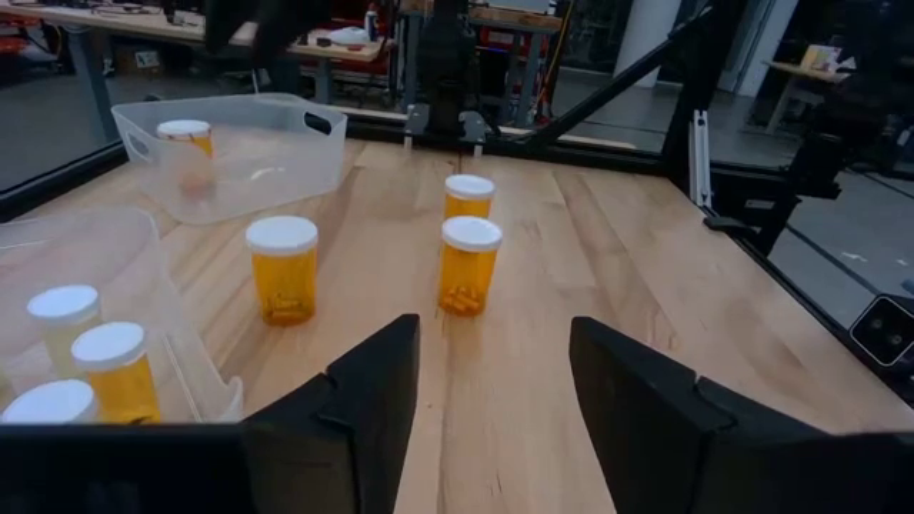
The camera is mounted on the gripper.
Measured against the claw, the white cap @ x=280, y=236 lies left.
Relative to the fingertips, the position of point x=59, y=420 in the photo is lower.
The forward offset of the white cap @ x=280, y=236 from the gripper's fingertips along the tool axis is 189 millimetres.
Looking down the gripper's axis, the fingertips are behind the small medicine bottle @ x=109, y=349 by 81 millimetres.
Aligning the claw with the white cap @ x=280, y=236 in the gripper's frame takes 127 millimetres left and 31 millimetres down.
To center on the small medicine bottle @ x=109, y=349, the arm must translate left.
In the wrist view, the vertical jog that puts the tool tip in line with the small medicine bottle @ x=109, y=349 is 51 millimetres down.
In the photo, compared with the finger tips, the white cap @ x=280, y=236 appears higher.
